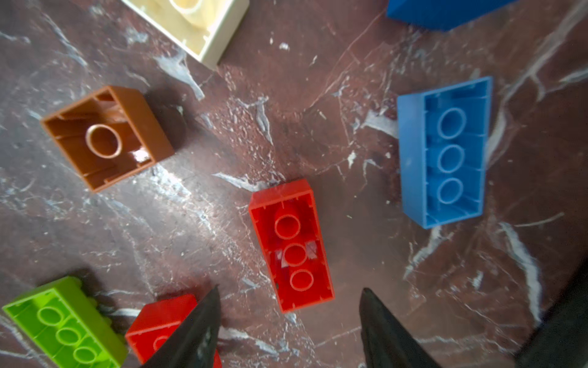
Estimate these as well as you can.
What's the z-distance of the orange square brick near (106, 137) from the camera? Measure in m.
0.091 meters
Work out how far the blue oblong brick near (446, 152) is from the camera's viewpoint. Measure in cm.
10.5 centimeters
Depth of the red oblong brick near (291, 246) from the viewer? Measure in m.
0.108 meters
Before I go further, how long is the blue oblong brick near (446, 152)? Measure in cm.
6.4 centimeters
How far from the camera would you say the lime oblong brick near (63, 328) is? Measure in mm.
124 millimeters
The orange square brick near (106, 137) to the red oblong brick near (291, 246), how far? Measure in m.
0.097 meters
